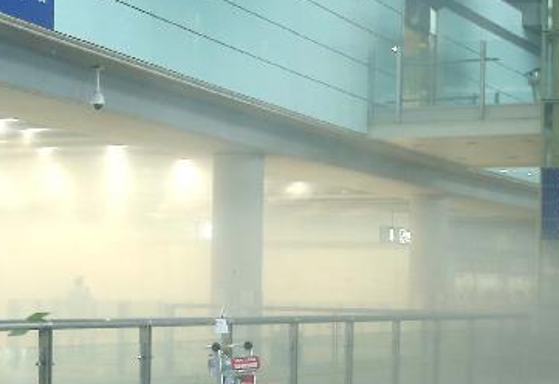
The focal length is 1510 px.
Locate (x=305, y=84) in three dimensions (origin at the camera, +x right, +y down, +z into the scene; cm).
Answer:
(40, -165, 2301)

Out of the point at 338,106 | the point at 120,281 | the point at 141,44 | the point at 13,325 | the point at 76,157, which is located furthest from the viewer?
the point at 120,281

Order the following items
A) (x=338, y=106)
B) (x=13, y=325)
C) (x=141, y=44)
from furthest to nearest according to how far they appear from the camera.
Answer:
(x=338, y=106), (x=141, y=44), (x=13, y=325)

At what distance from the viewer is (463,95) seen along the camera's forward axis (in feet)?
82.9

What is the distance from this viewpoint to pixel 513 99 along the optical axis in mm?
24981

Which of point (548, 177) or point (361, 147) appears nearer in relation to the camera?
point (548, 177)

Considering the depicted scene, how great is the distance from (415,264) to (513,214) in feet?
28.8

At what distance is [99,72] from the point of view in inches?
717

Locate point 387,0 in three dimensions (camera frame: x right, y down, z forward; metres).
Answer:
(1.87, -3.30, 25.90)

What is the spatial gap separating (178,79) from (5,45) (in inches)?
119

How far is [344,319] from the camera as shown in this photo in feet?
41.0

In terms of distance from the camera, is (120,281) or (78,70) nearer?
(78,70)

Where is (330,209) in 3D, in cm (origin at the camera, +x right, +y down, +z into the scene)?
(140, 49, 4145)

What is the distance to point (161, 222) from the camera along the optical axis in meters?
37.0

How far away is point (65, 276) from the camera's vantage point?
3593cm

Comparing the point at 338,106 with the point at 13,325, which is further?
the point at 338,106

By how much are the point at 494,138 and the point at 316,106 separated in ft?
12.4

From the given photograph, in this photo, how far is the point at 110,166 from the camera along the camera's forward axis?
107ft

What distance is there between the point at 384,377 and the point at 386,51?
1321 centimetres

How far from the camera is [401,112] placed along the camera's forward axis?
2551cm

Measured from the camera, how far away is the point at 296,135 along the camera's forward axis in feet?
81.8

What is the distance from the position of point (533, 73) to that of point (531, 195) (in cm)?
1316

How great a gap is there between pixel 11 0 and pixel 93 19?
1709mm
